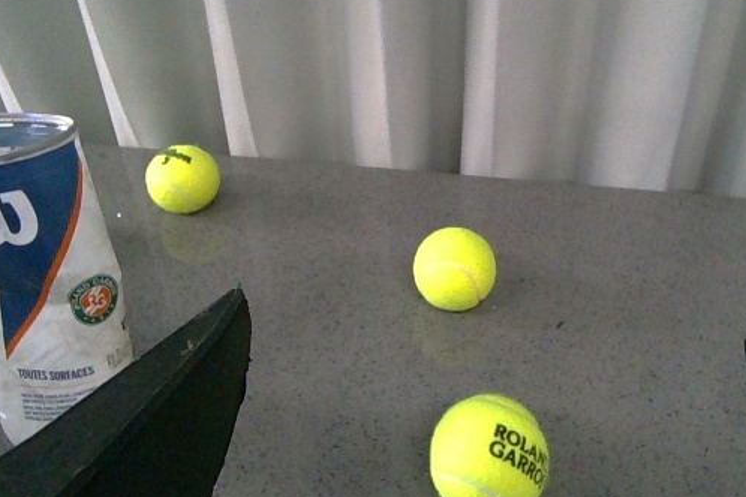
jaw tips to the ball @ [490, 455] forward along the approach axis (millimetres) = 116
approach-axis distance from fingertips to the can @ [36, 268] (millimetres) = 151
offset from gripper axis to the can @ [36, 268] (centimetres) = left 20.7, down 11.4
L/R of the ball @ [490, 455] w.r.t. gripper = right
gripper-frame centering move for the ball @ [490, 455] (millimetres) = right 17, down 206
